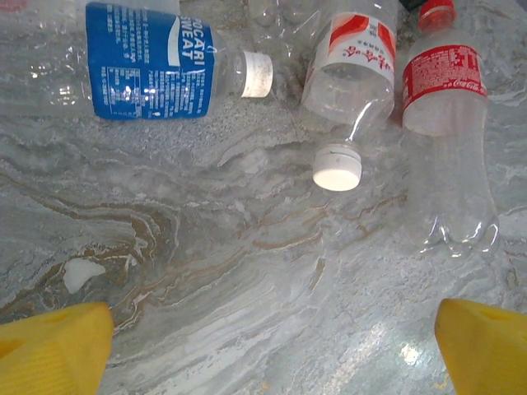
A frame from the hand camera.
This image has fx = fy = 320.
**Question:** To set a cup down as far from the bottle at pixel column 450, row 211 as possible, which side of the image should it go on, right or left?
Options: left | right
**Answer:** left

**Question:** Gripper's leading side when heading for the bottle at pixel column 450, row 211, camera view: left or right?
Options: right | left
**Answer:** right

